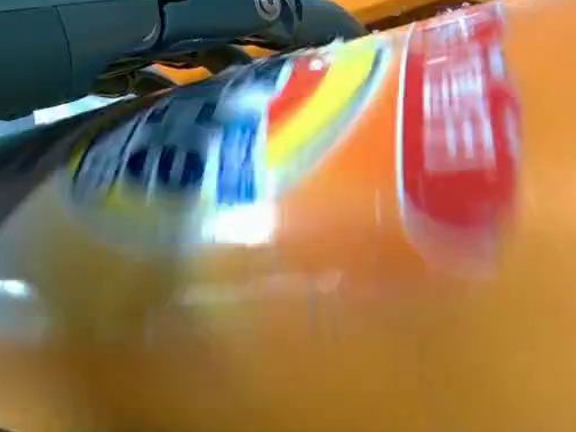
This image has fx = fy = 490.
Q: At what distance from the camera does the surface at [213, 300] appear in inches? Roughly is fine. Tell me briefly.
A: Depth: 3 in.
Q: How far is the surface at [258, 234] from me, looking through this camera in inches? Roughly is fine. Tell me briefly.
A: About 3 in.
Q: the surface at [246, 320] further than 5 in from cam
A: Nope
